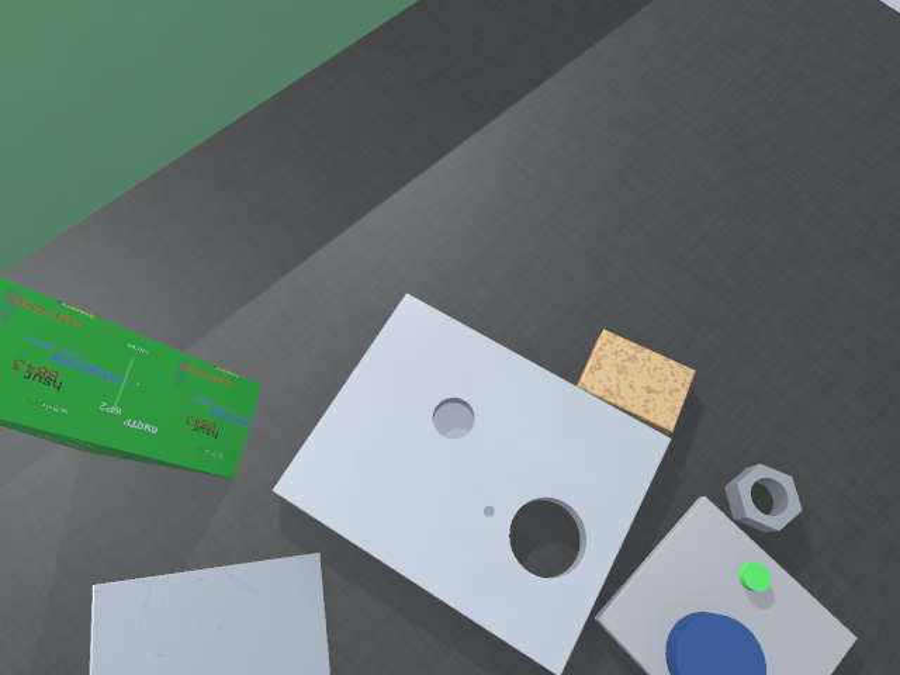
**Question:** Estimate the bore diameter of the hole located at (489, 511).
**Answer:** about 6 mm

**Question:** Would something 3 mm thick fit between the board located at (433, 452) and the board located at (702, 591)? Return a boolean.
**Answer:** true

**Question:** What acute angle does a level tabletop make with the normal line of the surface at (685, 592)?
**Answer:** about 90 degrees

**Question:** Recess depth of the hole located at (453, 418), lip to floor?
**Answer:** about 12 mm

